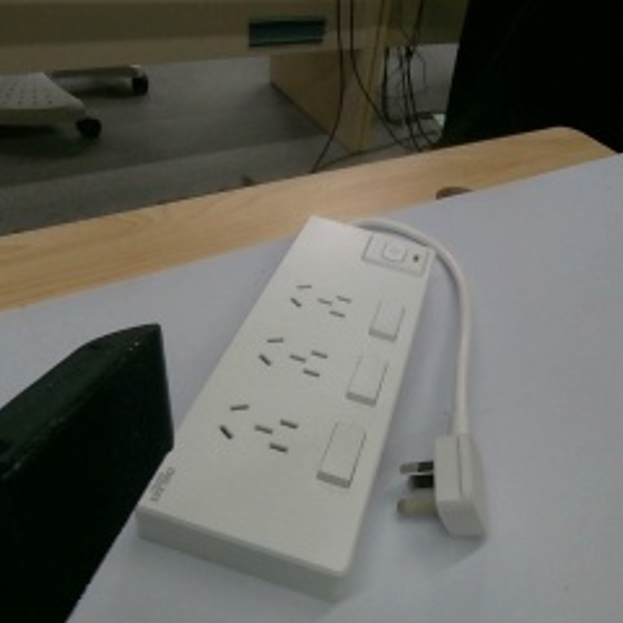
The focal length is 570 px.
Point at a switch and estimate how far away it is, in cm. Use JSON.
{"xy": [346, 442], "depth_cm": 24.3}
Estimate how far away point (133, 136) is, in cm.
170.6
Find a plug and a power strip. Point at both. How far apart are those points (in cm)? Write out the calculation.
Plug: pixel (445, 476), depth ≈ 23.2 cm
Power strip: pixel (255, 499), depth ≈ 22.0 cm
Gap across the image ≈ 7.6 cm
Depth gap = 23.2 − 22.0 = 1.2 cm
Distance = √(gap across the image² + depth gap²) = √(7.6² + 1.2²) = 7.7 cm
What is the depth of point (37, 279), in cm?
35.1
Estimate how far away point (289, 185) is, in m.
0.474
